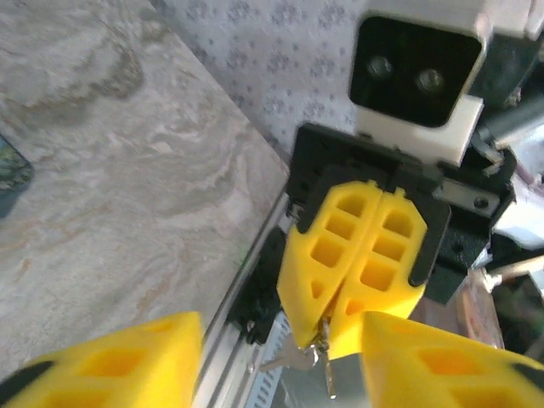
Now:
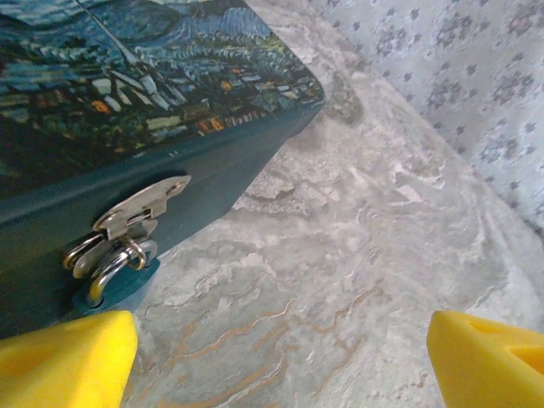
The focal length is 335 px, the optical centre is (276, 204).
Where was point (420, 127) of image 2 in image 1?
[206, 89]
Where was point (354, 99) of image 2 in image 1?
[138, 74]
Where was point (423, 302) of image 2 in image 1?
[138, 213]
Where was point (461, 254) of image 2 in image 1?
[191, 185]
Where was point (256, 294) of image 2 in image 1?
[13, 212]
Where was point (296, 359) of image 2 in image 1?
[34, 238]
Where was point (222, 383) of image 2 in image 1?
out of view
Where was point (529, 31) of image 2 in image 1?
[283, 24]
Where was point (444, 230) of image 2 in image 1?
[184, 170]
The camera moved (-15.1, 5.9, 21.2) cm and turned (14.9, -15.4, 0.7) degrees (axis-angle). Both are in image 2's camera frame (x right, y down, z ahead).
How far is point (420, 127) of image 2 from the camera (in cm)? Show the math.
In image 1: (206, 89)
Lens distortion: small
Corrected for the turn = (206, 89) rotated by (-14.9, 15.4, -0.7) degrees = (298, 182)
Parallax in x = 298 - 420 = -122 px
Pixels from centre = 298 - 276 = 22 px
Depth = (focal length · move right - pixels from centre · move ahead) / parallax = (335 · (-15.1) - 22 · 21.2) / (-122) = (-5058.5 - 466.4) / (-122) = -5524.9 / (-122) = 45.3 cm
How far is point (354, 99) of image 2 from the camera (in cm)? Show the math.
In image 1: (138, 74)
Lens distortion: small
Corrected for the turn = (138, 74) rotated by (-14.9, 15.4, -0.7) degrees = (239, 174)
Parallax in x = 239 - 354 = -115 px
Pixels from centre = 239 - 276 = -37 px
Depth = (focal length · move right - pixels from centre · move ahead) / parallax = (335 · (-15.1) - (-37) · 21.2) / (-115) = (-5058.5 - (-784.4)) / (-115) = -4274.1 / (-115) = 37.2 cm
